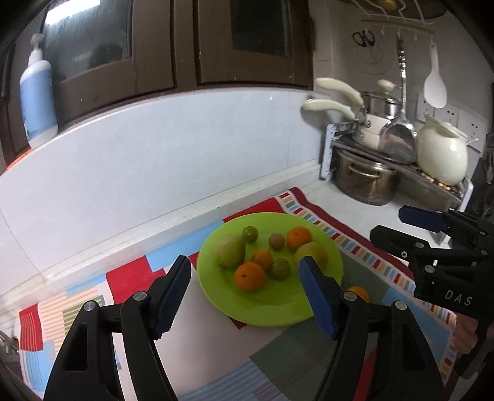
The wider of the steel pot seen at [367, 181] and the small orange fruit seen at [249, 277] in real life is the steel pot.
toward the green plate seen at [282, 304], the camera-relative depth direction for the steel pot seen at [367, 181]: closer
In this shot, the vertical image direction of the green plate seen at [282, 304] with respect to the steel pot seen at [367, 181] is down.
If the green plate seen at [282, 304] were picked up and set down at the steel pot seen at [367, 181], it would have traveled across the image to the right.
